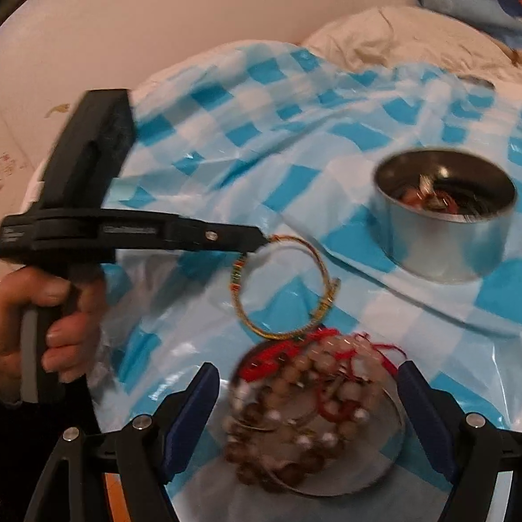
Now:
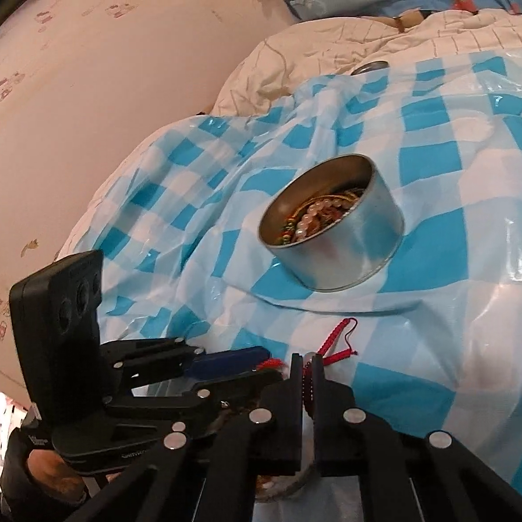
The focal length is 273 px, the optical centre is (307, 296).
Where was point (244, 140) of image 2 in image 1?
[327, 86]
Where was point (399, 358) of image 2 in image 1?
[476, 379]
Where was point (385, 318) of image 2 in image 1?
[471, 333]
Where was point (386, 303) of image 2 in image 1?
[482, 320]
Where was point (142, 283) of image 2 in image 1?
[172, 183]
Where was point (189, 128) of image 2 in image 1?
[281, 50]
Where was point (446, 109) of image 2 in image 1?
out of view
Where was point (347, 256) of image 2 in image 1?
[453, 254]
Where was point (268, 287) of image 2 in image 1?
[342, 242]
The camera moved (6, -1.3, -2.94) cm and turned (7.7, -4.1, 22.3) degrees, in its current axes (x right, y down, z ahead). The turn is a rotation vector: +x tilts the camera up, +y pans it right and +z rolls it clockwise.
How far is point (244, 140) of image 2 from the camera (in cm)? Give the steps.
Match in image 1: (327, 86)
Lens distortion: too large to triangulate
Estimated depth: about 52.0 cm
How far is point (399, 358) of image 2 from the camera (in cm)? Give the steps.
Match in image 1: (476, 379)
Lens distortion: too large to triangulate
Estimated depth: about 13.6 cm
